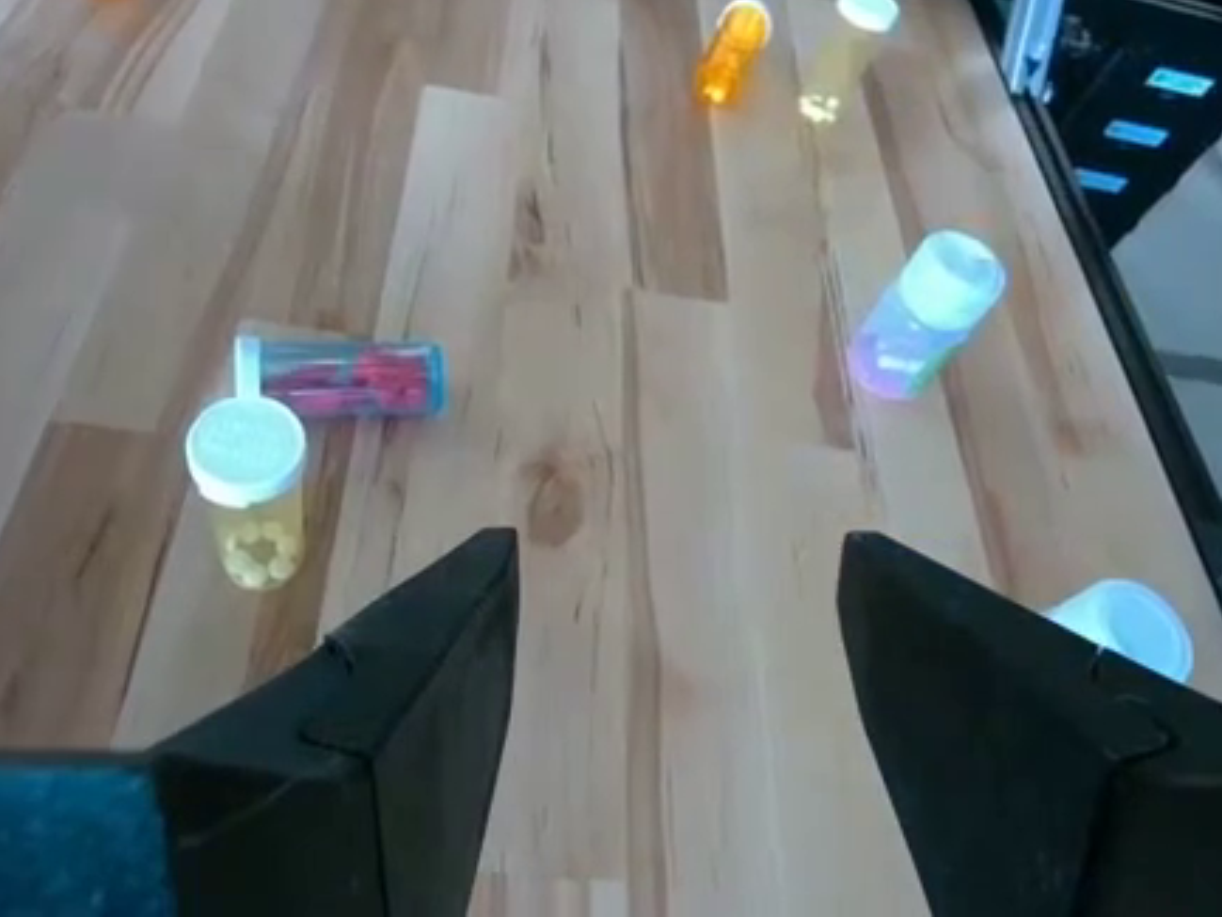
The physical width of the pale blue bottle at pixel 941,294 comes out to 3.3 centimetres.
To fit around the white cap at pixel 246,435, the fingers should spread 2.6 centimetres.
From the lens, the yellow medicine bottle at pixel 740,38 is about 44.6 centimetres away.
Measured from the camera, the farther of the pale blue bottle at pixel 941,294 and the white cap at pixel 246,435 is the pale blue bottle.
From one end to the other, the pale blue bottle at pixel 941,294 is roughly 7.0 centimetres.
